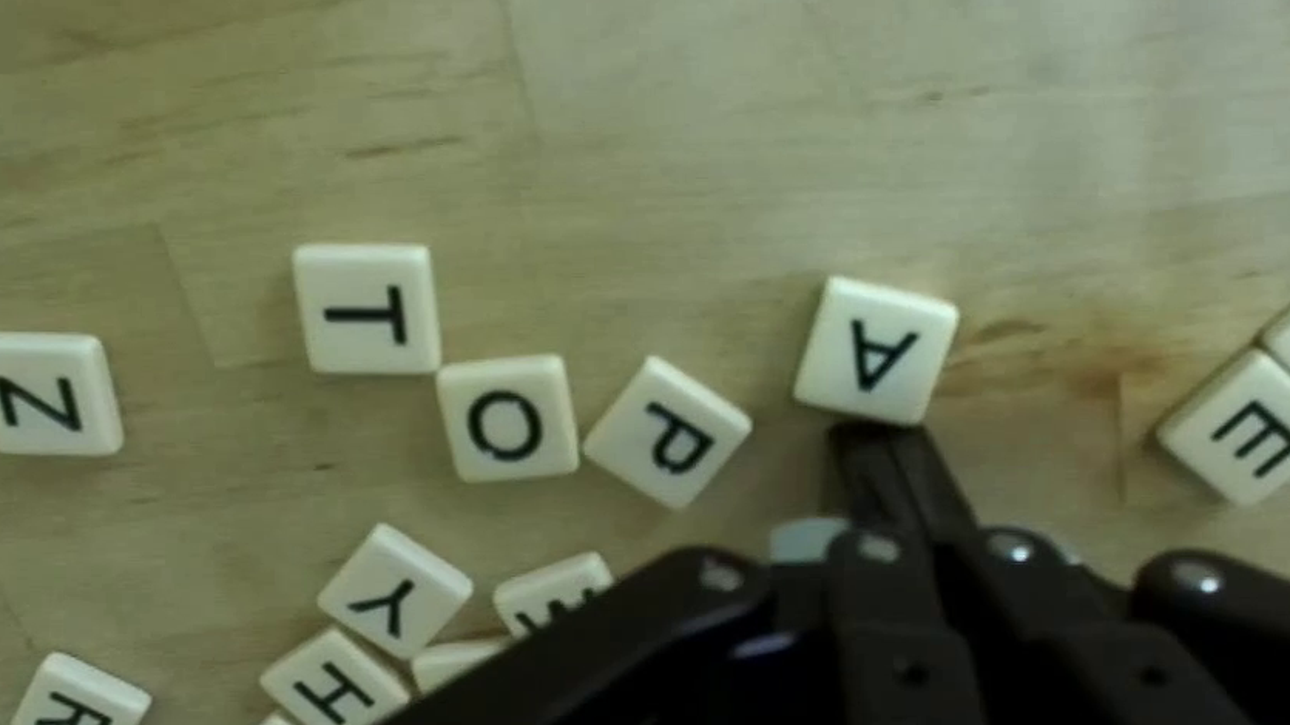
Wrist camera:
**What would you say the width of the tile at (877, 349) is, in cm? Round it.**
roughly 2 centimeters

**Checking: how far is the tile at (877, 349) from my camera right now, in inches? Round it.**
Somewhere near 6 inches.

